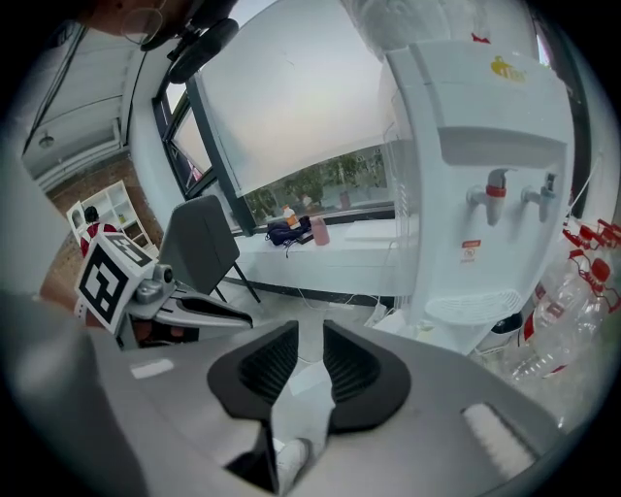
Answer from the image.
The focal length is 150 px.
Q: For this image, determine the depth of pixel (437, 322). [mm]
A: 211
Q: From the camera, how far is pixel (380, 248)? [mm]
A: 530
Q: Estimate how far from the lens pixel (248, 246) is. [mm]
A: 1051
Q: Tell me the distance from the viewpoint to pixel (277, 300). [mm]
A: 1027
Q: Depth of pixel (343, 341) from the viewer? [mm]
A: 80
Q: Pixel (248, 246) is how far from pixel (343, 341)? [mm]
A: 1084
